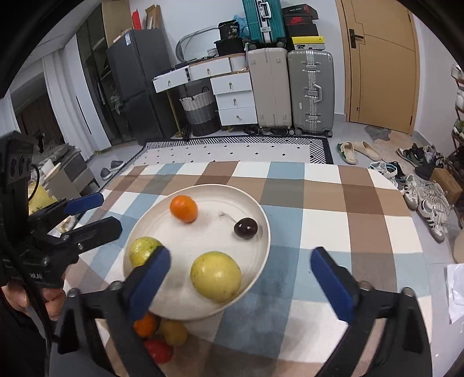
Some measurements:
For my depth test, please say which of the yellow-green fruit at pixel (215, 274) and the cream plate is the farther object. The cream plate.
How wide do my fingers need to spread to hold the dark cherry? 0.027 m.
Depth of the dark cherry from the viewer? 0.203 m.
